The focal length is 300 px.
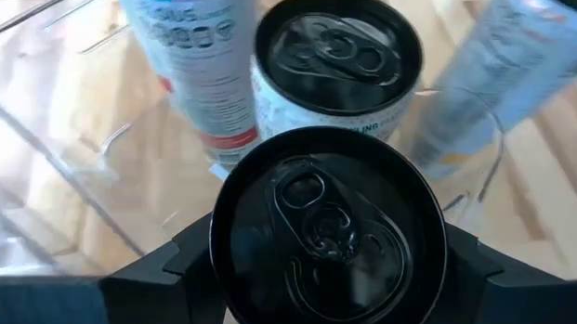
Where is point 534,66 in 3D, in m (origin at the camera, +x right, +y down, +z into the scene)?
(0.116, -0.045, 0.139)

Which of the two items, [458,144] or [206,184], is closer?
[458,144]

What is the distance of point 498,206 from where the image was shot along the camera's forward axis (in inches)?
9.22

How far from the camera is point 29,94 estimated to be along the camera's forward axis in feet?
0.864

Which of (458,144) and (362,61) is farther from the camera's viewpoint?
(458,144)

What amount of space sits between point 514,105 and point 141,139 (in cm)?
25.9

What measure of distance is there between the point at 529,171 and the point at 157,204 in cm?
30.3

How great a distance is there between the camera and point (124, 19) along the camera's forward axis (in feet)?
1.001

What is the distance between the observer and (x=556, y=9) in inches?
4.64

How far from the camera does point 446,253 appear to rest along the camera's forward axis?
0.067 m

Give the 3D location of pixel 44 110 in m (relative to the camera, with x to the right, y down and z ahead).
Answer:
(-0.209, -0.044, 0.257)

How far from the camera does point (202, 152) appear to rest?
245 millimetres

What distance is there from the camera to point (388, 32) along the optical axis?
0.095 m

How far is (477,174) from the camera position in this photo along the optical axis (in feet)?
0.804

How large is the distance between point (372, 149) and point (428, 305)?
0.122ft

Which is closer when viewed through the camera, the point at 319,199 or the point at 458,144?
the point at 319,199

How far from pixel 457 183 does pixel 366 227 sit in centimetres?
20.9
